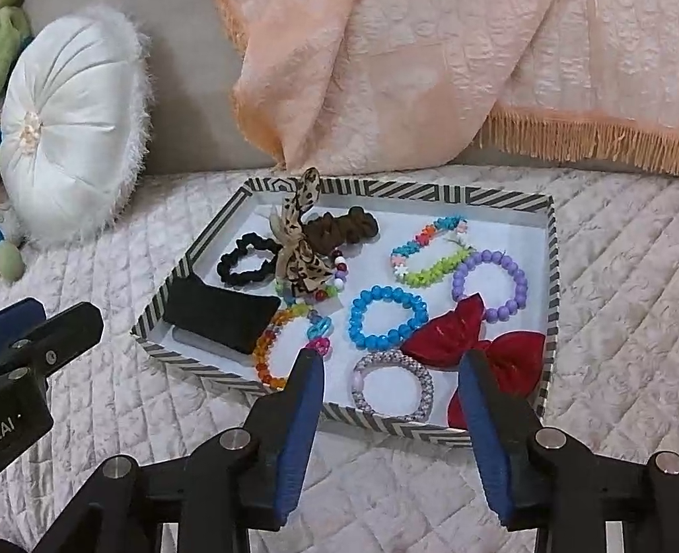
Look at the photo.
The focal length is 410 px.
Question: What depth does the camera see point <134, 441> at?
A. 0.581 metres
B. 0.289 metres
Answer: B

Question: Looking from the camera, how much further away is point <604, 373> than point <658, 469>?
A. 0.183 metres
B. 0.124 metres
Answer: A

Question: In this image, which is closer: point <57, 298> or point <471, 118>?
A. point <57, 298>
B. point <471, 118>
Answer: B

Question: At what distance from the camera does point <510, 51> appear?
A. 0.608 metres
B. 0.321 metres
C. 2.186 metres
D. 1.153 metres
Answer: B

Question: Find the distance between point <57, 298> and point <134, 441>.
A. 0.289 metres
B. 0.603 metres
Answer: A

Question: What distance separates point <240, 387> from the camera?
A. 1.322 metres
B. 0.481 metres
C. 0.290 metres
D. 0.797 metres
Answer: C

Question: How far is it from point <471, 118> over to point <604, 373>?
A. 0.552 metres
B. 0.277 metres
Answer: B

